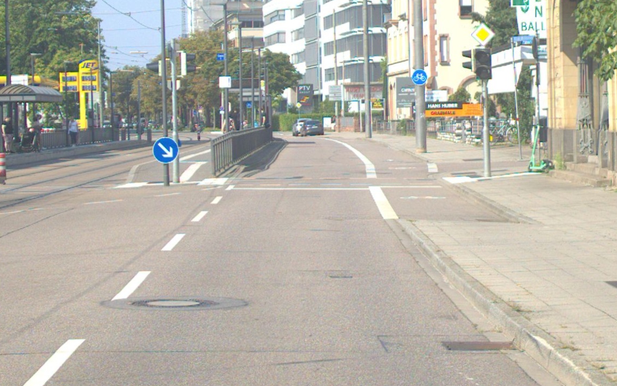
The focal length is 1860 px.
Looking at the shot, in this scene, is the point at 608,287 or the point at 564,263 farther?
the point at 564,263

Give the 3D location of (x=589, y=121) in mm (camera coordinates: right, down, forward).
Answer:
(6310, -1587, 41611)

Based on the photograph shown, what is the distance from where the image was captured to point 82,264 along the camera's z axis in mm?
20469

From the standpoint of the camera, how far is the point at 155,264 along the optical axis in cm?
2015

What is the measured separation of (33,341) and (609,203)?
59.2 feet

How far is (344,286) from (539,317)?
3.89 metres

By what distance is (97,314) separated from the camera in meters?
15.1

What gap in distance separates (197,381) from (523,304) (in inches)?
166

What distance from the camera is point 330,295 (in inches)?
657

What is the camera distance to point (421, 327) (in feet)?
47.1

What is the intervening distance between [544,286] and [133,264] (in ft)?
18.2

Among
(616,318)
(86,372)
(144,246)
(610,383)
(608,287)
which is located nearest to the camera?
(610,383)

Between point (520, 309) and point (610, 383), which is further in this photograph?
point (520, 309)

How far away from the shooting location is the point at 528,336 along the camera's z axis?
13249 millimetres

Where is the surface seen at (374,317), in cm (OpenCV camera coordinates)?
(53, 100, 1502)

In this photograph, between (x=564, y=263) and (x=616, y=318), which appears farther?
(x=564, y=263)

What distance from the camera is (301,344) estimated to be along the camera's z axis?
43.2ft

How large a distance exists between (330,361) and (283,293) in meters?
4.76

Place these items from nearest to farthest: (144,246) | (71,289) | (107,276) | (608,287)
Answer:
(608,287) → (71,289) → (107,276) → (144,246)

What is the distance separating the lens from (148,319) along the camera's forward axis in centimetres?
1475

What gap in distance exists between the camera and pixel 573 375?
1110cm

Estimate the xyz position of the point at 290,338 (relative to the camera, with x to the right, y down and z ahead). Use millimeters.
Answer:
(-132, 1044, 13516)

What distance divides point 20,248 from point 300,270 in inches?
215
